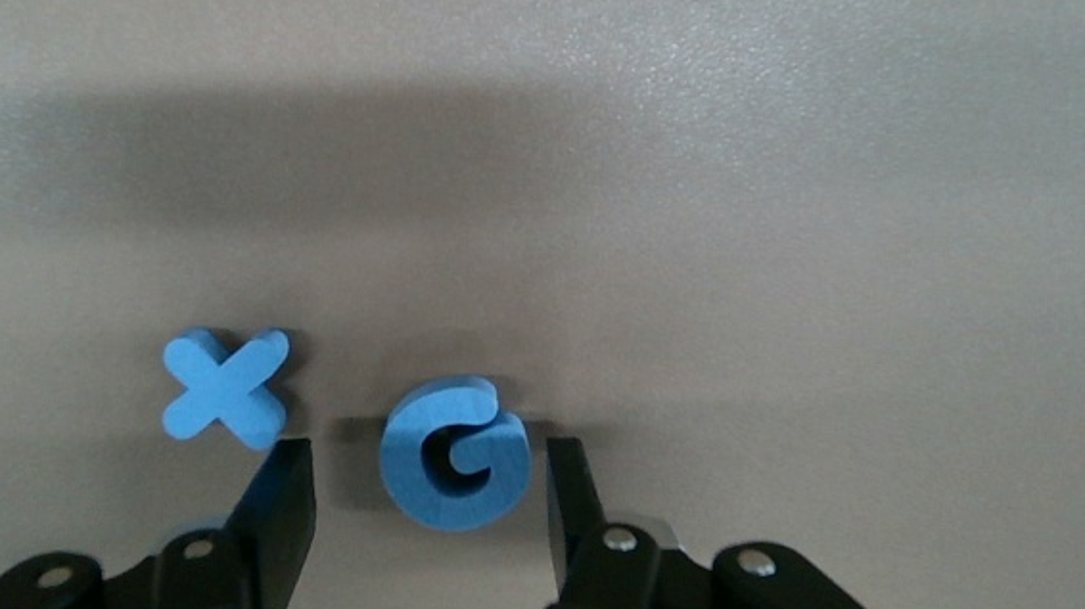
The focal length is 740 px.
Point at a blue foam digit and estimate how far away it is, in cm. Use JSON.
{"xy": [443, 500], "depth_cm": 15.7}
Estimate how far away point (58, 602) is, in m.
0.100
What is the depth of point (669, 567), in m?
0.113
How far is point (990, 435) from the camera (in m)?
0.158
